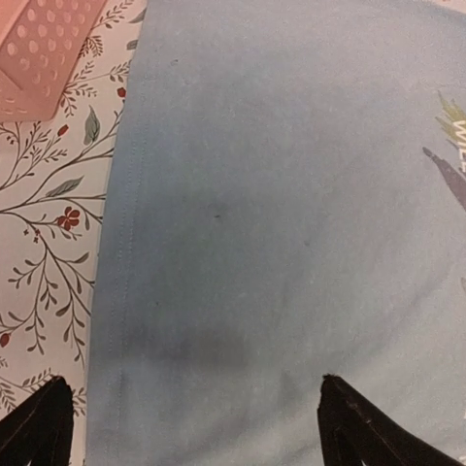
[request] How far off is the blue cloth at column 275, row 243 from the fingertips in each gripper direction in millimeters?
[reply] right: 43, up: 5 and forward: 93
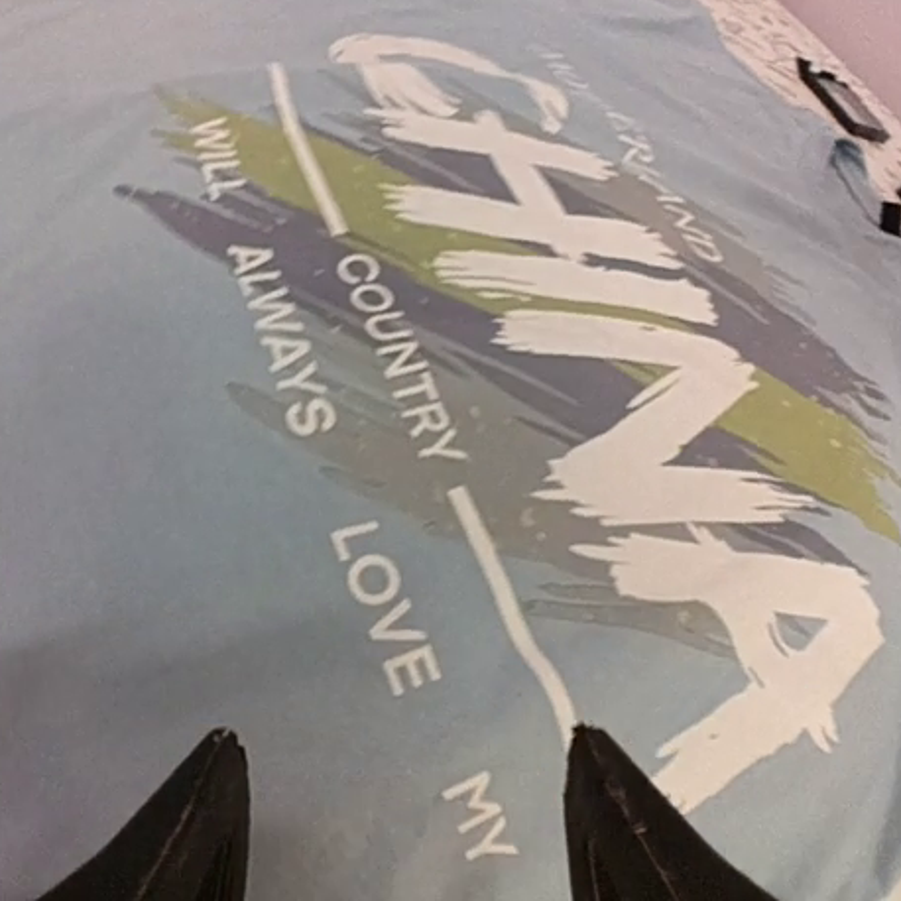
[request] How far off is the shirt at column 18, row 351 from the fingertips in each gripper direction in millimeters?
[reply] left: 105, up: 35 and forward: 90
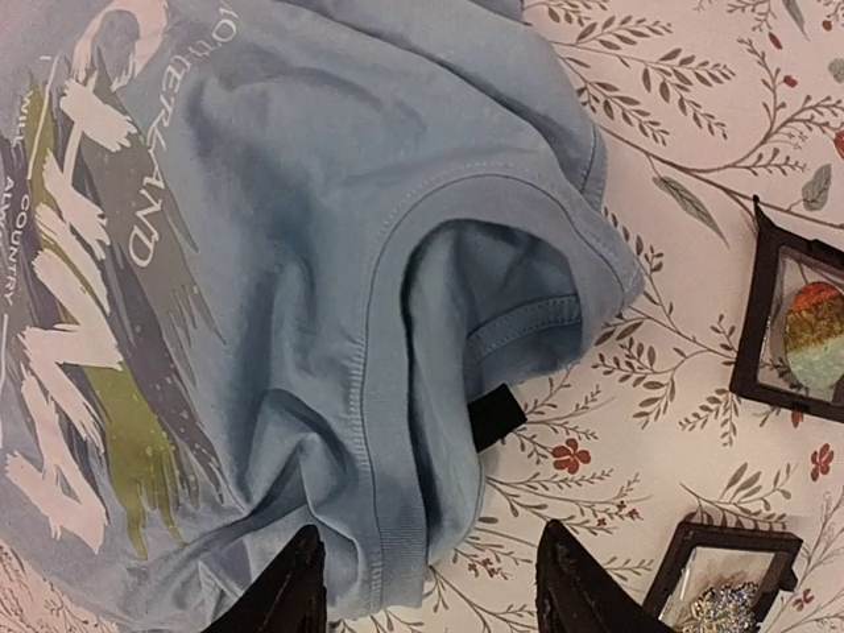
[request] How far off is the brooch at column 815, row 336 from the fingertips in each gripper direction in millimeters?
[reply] right: 153, up: 23 and forward: 51
